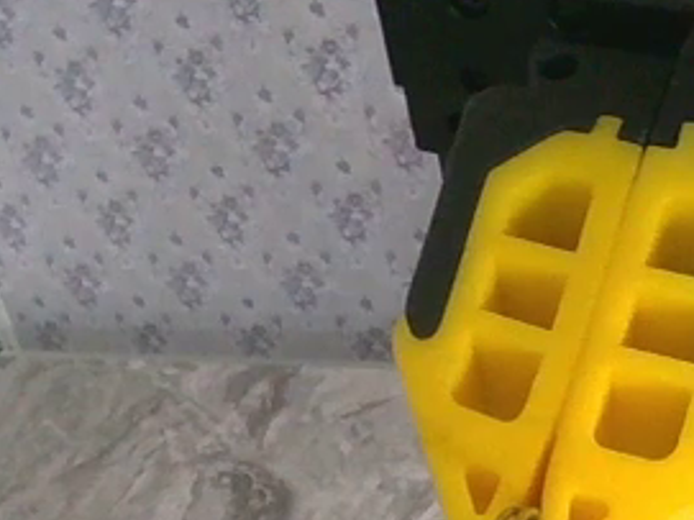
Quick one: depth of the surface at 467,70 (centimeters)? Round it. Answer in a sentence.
The camera sees the surface at 467,70 at a depth of 17 cm.
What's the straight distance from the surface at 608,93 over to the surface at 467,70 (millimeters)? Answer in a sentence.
Measured point to point, the surface at 608,93 and the surface at 467,70 are 32 mm apart.
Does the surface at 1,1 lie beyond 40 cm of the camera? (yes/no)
yes
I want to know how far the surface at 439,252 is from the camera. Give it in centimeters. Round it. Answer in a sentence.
The depth of the surface at 439,252 is 14 cm.
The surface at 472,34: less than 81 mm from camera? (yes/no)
no
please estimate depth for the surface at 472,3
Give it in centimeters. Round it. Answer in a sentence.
From where the picture was taken, the surface at 472,3 is about 16 cm away.
